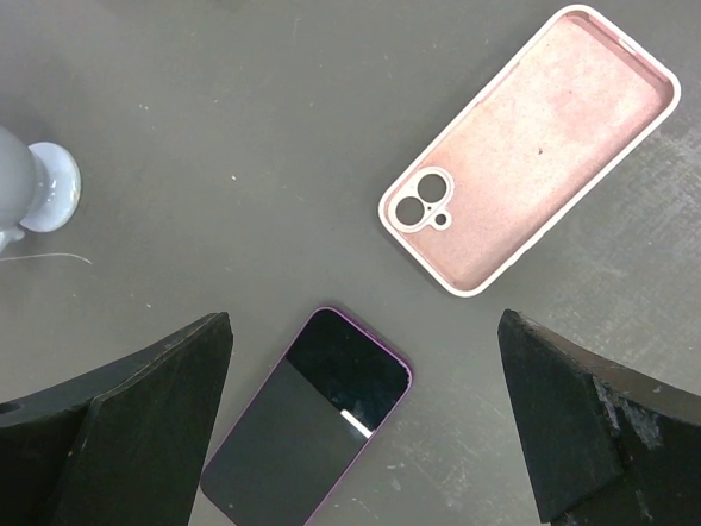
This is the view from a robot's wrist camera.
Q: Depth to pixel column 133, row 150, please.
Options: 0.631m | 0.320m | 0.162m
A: 0.320m
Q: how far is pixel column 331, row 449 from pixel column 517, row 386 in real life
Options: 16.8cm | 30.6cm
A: 16.8cm
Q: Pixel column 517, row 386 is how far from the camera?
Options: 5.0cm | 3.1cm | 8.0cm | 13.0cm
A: 13.0cm
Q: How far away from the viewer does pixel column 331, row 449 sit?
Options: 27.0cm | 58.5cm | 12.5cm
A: 27.0cm
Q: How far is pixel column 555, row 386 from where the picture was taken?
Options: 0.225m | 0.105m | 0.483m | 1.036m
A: 0.105m
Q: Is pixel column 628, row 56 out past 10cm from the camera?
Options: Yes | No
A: Yes
